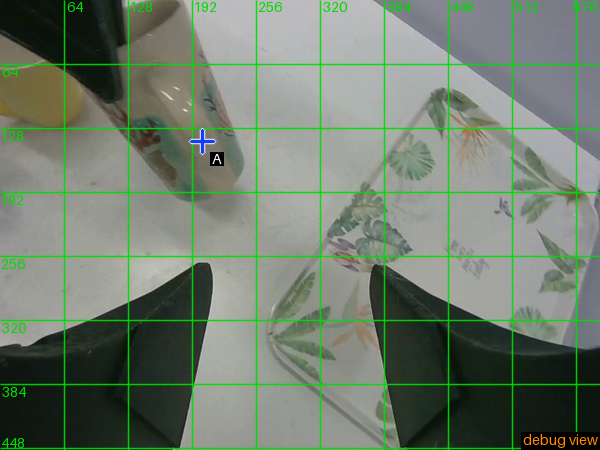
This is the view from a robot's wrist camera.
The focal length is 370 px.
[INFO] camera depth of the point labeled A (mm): 244
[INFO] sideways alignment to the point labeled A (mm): 60 to the left
